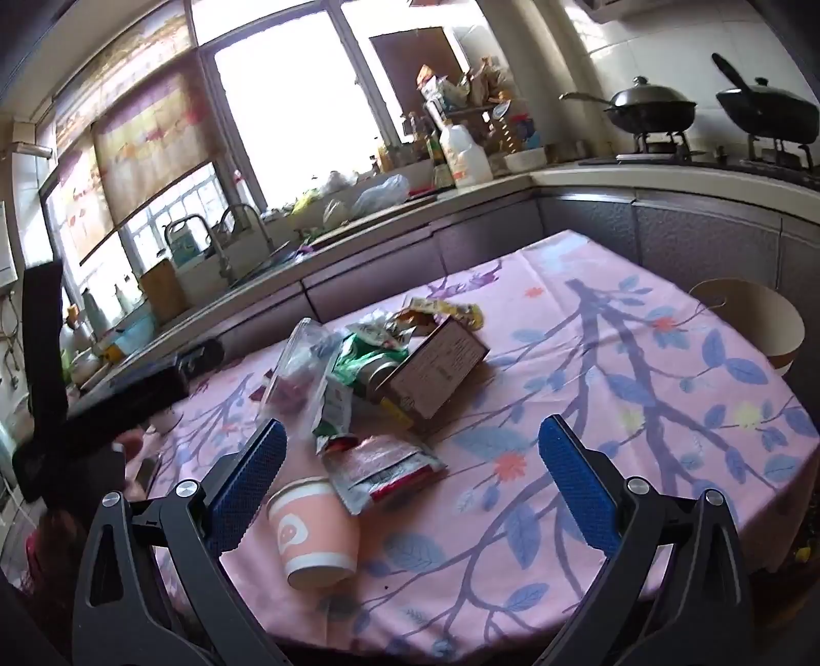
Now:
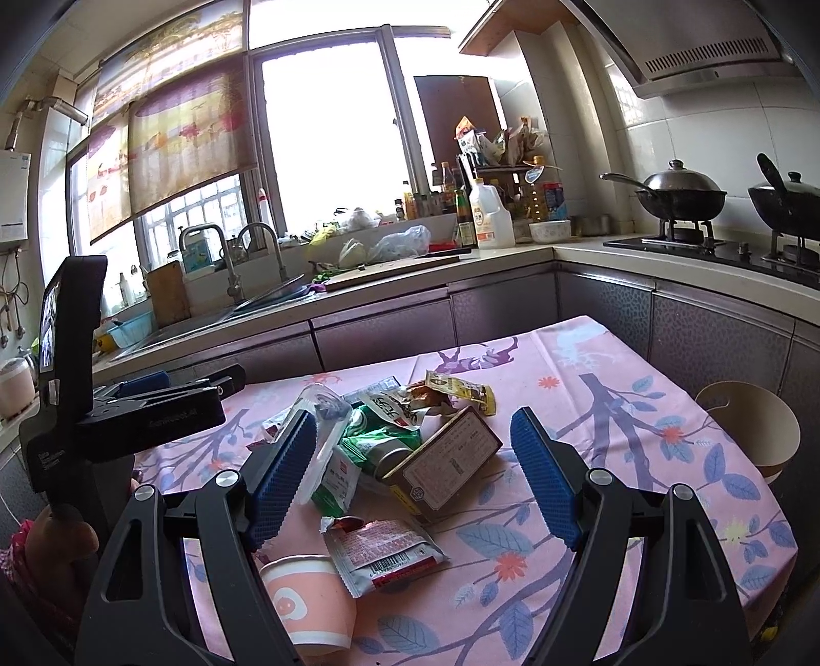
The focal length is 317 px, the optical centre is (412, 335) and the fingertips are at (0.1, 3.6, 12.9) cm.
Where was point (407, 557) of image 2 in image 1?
[403, 467]
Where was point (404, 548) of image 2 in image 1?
[399, 459]
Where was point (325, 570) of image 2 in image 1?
[325, 492]
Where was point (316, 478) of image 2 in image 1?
[316, 412]
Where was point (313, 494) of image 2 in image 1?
[315, 429]
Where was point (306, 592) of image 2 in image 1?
[307, 516]
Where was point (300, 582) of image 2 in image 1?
[301, 507]
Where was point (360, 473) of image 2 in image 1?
[353, 396]
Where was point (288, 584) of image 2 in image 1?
[290, 510]
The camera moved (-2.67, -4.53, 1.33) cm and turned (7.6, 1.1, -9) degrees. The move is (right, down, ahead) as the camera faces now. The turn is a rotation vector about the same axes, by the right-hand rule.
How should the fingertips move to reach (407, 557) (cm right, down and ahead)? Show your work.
In image 1: (403, 467)
Lens distortion: too large to triangulate
Depth by eye ≈ 21.2 cm
Right of the camera ≈ -0.4 cm
Down from the camera ≈ 18.0 cm
From the fingertips = (right, down, depth) - fingertips = (-0.4, 18.0, 21.2) - (0.1, 3.6, 12.9) = (-0.5, 14.4, 8.3) cm
Would closing now pinch that exact spot? no
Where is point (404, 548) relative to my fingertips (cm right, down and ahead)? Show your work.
In image 1: (399, 459)
Lens distortion: too large to triangulate
Depth by eye ≈ 22.0 cm
Right of the camera ≈ -0.7 cm
Down from the camera ≈ 17.7 cm
From the fingertips = (right, down, depth) - fingertips = (-0.7, 17.7, 22.0) - (0.1, 3.6, 12.9) = (-0.8, 14.1, 9.1) cm
Would closing now pinch that exact spot? no
